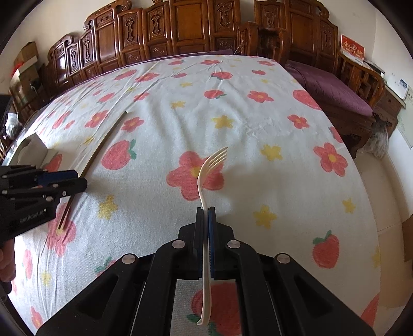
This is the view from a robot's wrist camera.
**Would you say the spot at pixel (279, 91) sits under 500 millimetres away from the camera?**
Yes

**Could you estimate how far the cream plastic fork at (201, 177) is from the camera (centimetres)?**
14.4 centimetres

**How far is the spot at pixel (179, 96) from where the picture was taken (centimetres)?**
25.0 centimetres

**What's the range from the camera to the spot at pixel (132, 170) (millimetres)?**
163 millimetres

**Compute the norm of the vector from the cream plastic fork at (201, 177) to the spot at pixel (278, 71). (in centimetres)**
39.2 centimetres

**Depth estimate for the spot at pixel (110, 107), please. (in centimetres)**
26.1 centimetres

